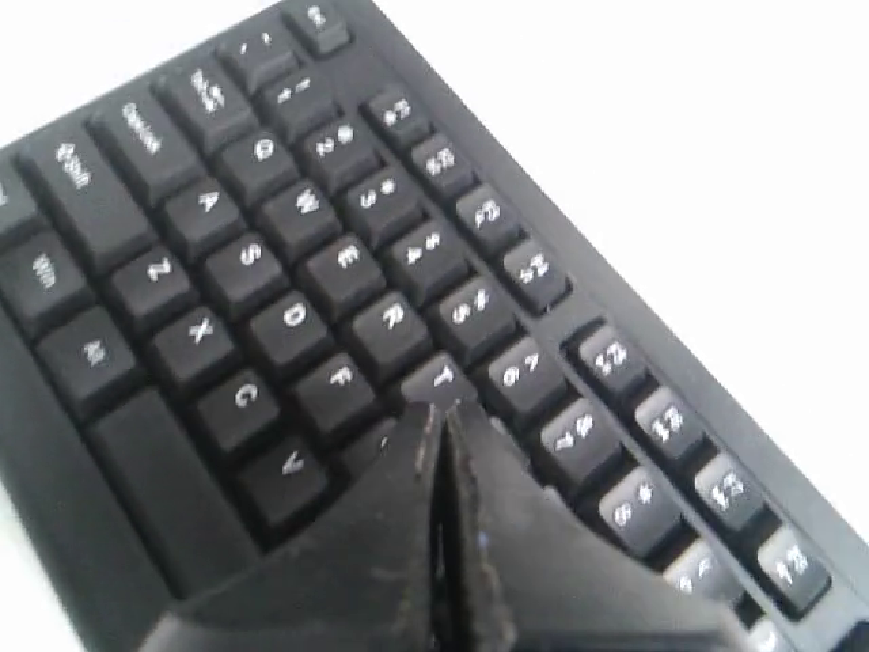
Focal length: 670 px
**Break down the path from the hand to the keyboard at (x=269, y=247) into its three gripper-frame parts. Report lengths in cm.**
left: 4.2 centimetres, up: 2.7 centimetres, forward: 6.0 centimetres

